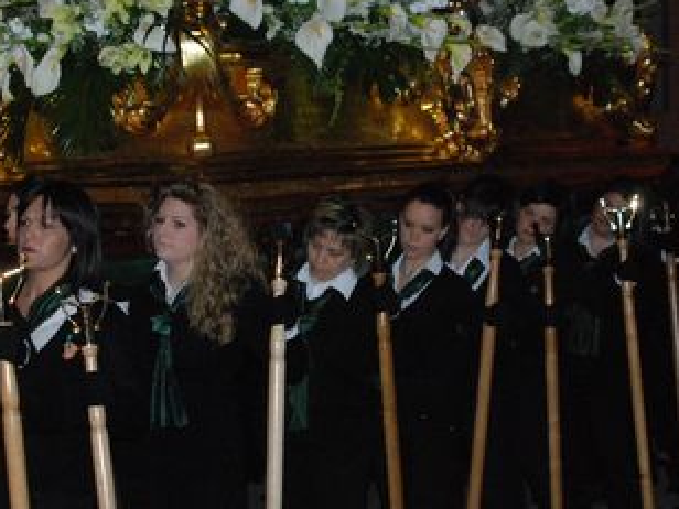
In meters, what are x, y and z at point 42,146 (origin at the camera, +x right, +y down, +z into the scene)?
(-1.06, -0.39, 6.43)

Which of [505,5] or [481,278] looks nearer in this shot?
[481,278]

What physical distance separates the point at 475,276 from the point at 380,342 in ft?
2.98

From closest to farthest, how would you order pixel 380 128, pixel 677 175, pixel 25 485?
pixel 25 485
pixel 380 128
pixel 677 175

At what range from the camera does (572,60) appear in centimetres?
774

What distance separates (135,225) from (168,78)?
1.70 feet

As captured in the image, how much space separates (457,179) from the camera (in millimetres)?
7574

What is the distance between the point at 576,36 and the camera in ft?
25.6

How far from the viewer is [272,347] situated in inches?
183

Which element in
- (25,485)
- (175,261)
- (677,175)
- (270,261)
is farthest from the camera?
(677,175)

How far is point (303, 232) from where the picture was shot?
251 inches

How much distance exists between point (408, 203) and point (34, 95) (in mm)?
1348

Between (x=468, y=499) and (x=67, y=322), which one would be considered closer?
(x=67, y=322)

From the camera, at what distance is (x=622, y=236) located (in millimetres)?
6206

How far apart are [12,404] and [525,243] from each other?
3.03 m

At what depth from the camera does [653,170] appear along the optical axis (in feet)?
29.9

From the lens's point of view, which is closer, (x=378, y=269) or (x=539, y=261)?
(x=378, y=269)

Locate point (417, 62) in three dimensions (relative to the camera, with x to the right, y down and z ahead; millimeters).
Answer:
(294, -721, 6714)

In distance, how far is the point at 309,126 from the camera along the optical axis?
6672 mm

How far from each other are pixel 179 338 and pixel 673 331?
8.56ft

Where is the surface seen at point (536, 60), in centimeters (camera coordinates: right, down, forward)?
(87, -85, 783)

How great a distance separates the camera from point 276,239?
522 centimetres

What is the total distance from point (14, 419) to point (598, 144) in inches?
205
